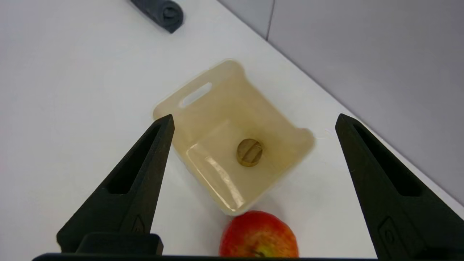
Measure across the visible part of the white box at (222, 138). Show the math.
True span ≈ 15.0 cm
Opposite edges: (189, 169), (266, 99)
Apparent span = √((266 - 189)² + (169 - 99)²) = 104 px
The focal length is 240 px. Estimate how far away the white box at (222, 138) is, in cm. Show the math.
Depth = focal length · true span / apparent span = 240 · 15.0 / 104 = 34.6 cm
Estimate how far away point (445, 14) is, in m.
0.195
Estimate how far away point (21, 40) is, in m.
0.386
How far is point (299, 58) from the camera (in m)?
0.368
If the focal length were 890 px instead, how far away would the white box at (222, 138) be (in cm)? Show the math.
Depth = focal length · true span / apparent span = 890 · 15.0 / 104 = 128.4 cm
